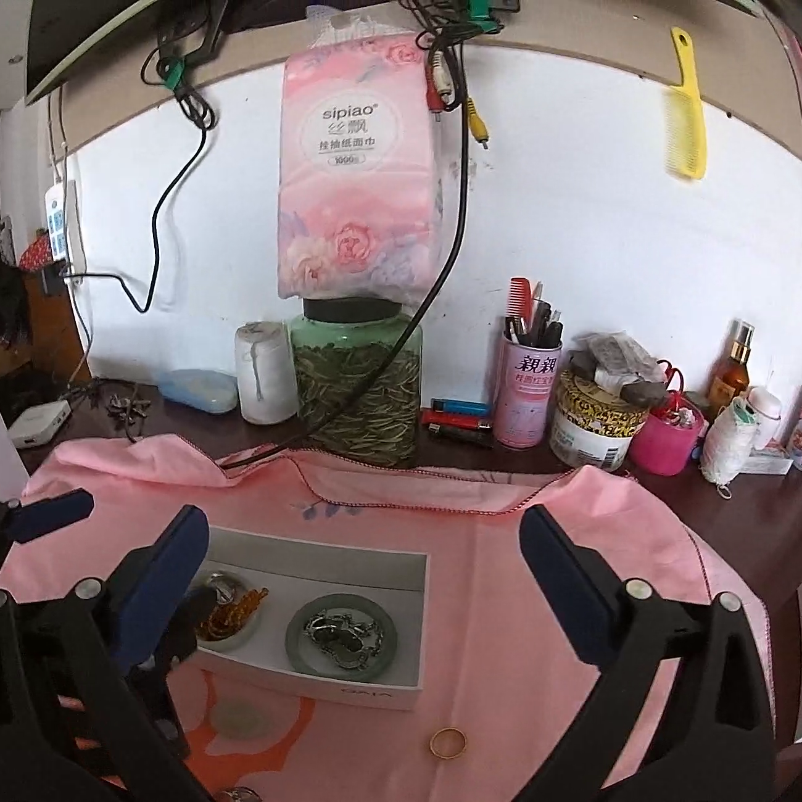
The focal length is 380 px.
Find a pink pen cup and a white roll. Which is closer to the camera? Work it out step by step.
Pink pen cup: pixel (527, 395), depth ≈ 35.7 cm
White roll: pixel (265, 376), depth ≈ 42.6 cm
Comparison: 35.7 < 42.6
Closer to the camera: pink pen cup
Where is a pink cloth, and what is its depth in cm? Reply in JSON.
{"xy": [520, 587], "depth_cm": 23.9}
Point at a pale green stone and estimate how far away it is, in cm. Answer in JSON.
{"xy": [243, 719], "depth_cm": 16.0}
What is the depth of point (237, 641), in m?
0.21
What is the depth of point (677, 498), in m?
0.29
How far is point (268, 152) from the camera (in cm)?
35.5
